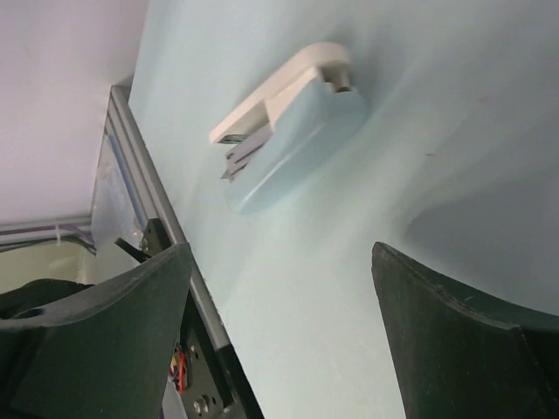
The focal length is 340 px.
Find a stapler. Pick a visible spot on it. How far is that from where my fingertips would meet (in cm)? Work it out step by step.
Where the fingertips would meet: at (280, 250), depth ≈ 14.9 cm
Stapler: at (306, 111), depth ≈ 15.0 cm
Ahead = object depth - fingertip depth = 15.0 - 14.9 = 0.1 cm
Right of the fingertips ≈ 1.1 cm
Down from the fingertips ≈ -6.1 cm
Distance = sqrt(ahead^2 + right^2 + down^2) = sqrt(0.1^2 + 1.1^2 + (-6.1)^2) = 6.2 cm
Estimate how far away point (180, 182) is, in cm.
32.0
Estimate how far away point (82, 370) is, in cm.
6.9
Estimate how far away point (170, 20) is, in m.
0.310
